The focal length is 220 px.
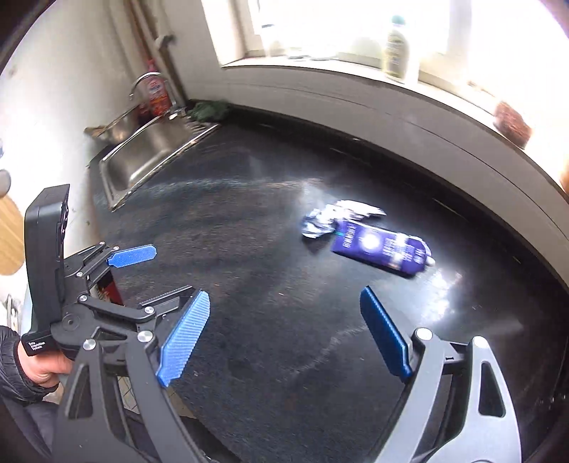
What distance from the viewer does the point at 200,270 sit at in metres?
0.317

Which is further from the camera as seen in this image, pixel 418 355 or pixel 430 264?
pixel 430 264

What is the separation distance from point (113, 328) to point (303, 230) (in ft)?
0.866

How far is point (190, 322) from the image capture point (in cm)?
8.8

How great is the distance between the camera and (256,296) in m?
0.286

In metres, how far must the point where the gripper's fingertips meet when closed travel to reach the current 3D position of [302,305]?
0.155

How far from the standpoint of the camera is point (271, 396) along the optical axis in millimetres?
210

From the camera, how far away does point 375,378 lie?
0.673 ft

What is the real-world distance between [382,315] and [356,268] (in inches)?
8.23

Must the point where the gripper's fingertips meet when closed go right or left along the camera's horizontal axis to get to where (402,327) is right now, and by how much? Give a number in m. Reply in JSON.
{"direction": "right", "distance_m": 0.048}

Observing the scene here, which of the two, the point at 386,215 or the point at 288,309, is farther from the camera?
the point at 386,215

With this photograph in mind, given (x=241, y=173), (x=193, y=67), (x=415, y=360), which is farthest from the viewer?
(x=193, y=67)

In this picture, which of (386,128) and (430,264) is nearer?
(430,264)

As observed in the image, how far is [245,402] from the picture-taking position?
20.7cm

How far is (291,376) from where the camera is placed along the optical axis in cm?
22.3

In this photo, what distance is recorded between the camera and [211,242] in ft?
1.128

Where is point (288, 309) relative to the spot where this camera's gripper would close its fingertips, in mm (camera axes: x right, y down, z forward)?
(2, 60, 142)

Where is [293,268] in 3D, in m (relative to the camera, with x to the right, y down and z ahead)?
(0.010, 0.048, 0.302)

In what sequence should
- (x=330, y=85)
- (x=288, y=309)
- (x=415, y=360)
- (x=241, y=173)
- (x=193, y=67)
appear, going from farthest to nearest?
(x=193, y=67), (x=241, y=173), (x=330, y=85), (x=288, y=309), (x=415, y=360)

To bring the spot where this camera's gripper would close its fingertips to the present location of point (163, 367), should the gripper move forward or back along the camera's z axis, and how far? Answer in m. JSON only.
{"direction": "back", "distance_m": 0.071}

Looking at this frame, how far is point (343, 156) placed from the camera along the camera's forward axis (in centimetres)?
42.5

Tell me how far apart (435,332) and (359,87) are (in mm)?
405

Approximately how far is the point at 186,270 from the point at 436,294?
1.254 feet

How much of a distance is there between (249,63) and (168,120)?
47.5cm

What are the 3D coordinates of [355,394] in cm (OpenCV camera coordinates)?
(8.2, 18.9, 19.9)

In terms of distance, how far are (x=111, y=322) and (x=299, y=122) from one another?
1.628 ft

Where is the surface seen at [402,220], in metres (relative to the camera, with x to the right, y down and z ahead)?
(0.191, -0.022, 0.322)
